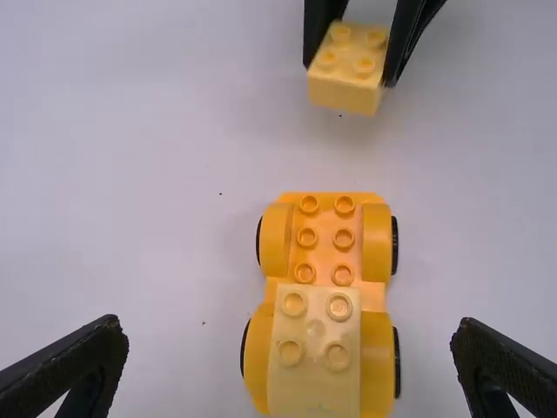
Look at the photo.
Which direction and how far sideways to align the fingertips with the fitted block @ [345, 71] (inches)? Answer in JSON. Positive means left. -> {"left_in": -1.0}
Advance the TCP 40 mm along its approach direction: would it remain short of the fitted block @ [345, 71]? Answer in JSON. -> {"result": true}
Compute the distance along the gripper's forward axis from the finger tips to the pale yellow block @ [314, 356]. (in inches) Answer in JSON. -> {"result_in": 0.5}
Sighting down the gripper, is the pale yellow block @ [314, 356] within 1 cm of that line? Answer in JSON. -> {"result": false}
